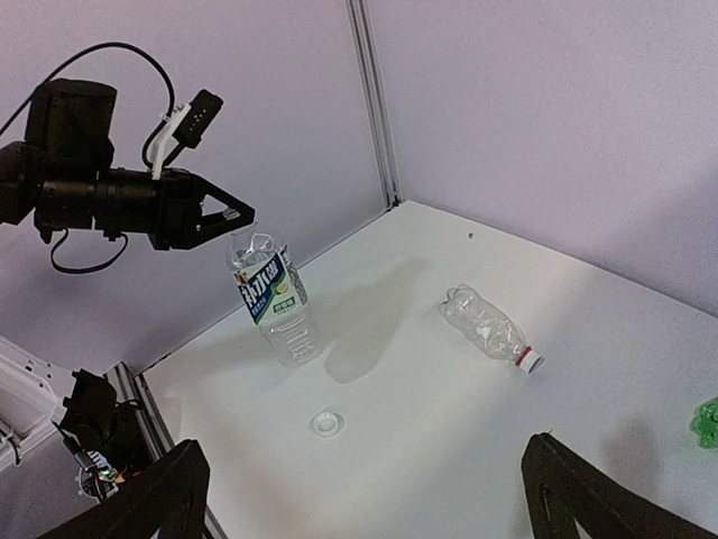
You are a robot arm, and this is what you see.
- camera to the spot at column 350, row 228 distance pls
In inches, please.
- approximately 36 in
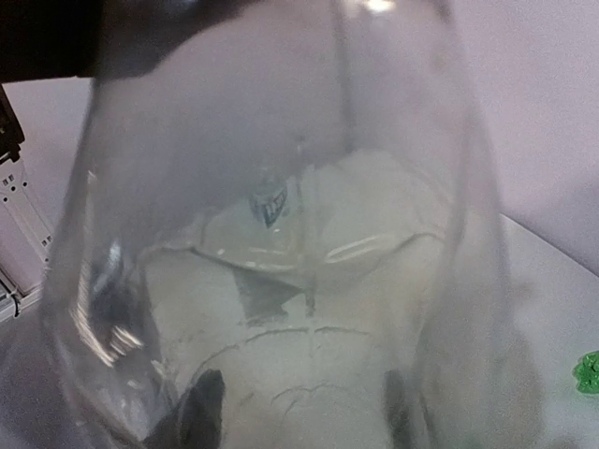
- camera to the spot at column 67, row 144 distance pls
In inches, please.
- approximately 20 in
